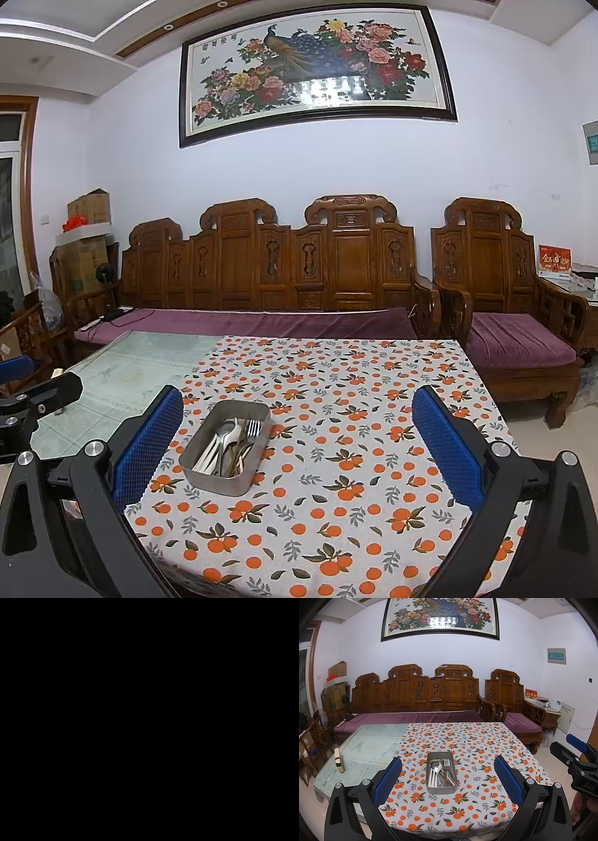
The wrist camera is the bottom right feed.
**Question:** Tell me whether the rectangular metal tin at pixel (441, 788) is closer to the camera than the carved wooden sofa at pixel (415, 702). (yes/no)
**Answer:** yes

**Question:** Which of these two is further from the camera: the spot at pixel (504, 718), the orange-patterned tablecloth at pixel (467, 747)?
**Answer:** the spot at pixel (504, 718)

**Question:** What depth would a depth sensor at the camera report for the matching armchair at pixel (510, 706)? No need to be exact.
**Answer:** 63in

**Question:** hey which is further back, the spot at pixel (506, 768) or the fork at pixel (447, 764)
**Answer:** the fork at pixel (447, 764)

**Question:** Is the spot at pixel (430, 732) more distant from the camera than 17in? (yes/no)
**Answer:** yes

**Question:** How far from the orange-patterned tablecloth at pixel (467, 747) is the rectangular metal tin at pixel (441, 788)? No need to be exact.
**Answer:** 14in

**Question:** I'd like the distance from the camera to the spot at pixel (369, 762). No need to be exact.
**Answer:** 20in

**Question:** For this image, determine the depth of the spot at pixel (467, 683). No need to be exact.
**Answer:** 60in

